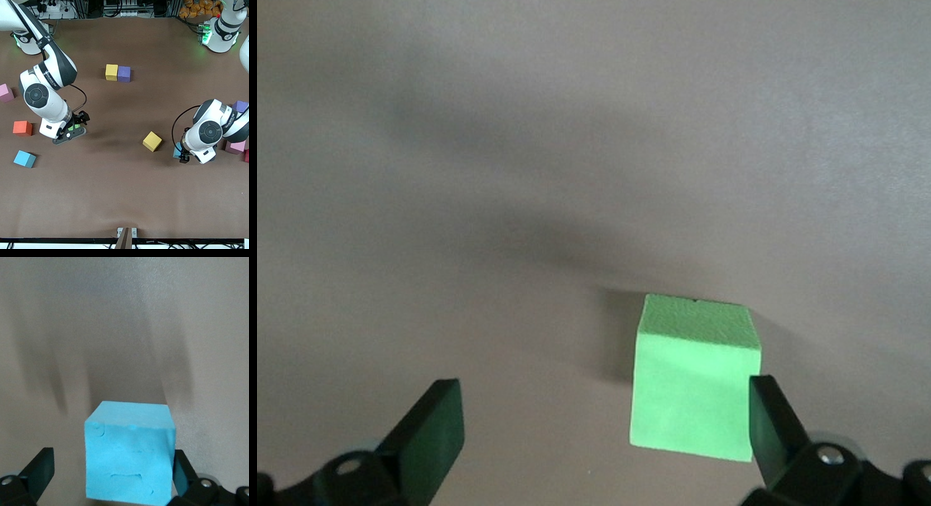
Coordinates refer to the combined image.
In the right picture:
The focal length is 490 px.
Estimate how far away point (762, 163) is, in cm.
27.2
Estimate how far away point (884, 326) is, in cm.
27.8
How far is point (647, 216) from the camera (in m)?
0.283
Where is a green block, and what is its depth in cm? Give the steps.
Location: (695, 393)
Opposite edges: (688, 453), (703, 301)
Apparent size = sqrt((703 - 688)^2 + (453 - 301)^2) = 153 px
Actual size: about 7.9 cm
Depth = focal length * actual size / apparent size = 490 * 7.9 / 153 = 25.3 cm
